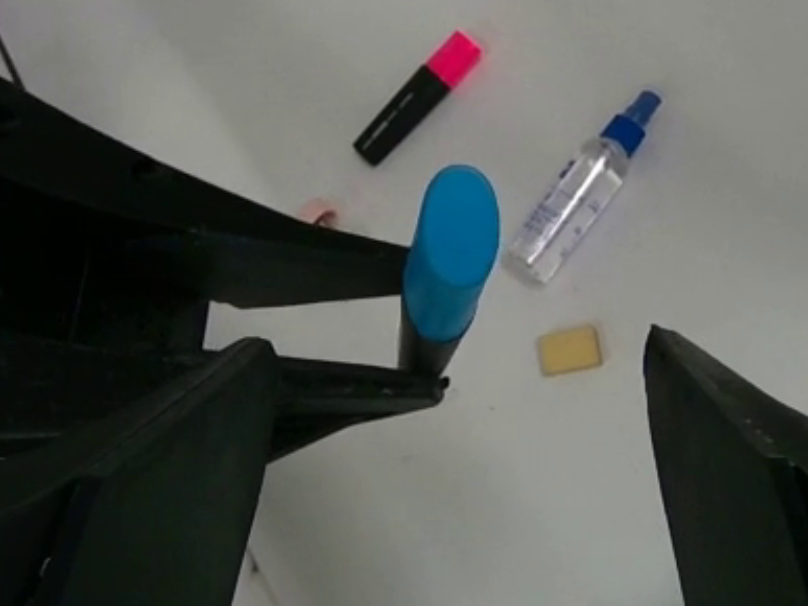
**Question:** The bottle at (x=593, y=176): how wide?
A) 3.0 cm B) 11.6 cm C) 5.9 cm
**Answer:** A) 3.0 cm

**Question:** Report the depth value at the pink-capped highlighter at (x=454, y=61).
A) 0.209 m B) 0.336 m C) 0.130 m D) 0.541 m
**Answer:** D) 0.541 m

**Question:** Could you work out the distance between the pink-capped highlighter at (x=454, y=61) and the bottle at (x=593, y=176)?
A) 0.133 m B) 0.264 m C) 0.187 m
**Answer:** A) 0.133 m

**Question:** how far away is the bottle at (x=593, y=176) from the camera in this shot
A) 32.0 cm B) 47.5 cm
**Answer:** B) 47.5 cm

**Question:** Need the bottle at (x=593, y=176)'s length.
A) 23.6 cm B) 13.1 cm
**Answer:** B) 13.1 cm

